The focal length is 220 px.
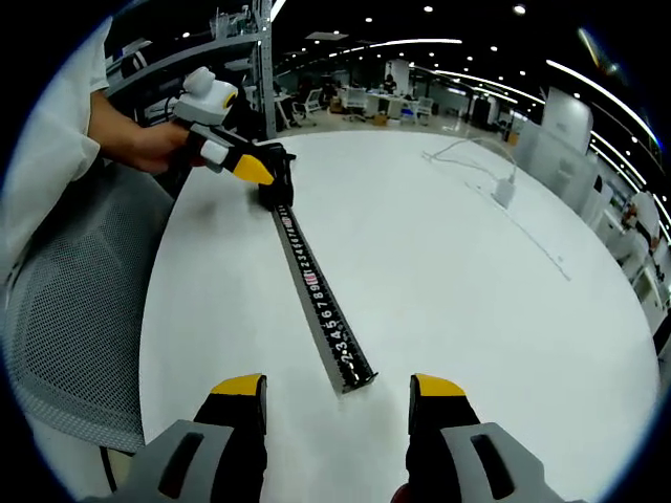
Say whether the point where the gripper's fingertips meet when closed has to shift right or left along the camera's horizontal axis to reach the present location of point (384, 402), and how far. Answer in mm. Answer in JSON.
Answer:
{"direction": "right", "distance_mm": 29}

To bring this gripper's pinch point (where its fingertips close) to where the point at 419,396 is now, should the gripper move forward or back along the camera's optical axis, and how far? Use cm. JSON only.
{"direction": "back", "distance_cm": 4.7}

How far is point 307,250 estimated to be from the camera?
0.229 meters

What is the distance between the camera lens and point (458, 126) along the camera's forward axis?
11.964ft

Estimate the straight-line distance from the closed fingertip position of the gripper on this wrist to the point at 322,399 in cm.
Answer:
3.7

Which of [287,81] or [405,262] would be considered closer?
[405,262]

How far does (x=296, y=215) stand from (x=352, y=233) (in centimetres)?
7.9

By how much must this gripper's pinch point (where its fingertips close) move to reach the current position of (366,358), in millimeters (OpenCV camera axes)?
(16, 5, 23)

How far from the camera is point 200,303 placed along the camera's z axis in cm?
18.4

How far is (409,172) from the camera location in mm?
378

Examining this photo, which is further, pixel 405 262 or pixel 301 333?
pixel 405 262

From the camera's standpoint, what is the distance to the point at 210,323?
6.73 inches

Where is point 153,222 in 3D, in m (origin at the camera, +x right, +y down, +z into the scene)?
(-0.317, -0.075, 0.279)

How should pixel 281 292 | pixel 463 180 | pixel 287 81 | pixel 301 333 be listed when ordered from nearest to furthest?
pixel 301 333
pixel 281 292
pixel 463 180
pixel 287 81

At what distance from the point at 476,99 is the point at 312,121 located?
3992 mm

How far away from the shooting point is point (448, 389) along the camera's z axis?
80 millimetres

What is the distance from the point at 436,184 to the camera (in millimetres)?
351

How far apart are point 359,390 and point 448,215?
0.860ft

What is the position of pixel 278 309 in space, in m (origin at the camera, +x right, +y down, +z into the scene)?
(-0.052, 0.038, 0.186)

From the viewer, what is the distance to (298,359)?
156mm

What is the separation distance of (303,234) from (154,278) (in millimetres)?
195

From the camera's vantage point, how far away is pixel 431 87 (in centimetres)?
367.5

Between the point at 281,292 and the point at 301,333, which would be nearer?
the point at 301,333

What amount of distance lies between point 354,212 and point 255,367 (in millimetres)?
216

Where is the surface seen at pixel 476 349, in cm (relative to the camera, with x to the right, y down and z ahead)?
(12.2, 7.4, 15.9)

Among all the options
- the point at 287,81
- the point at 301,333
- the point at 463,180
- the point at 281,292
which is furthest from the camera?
the point at 287,81

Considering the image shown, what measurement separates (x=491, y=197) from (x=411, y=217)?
0.224m
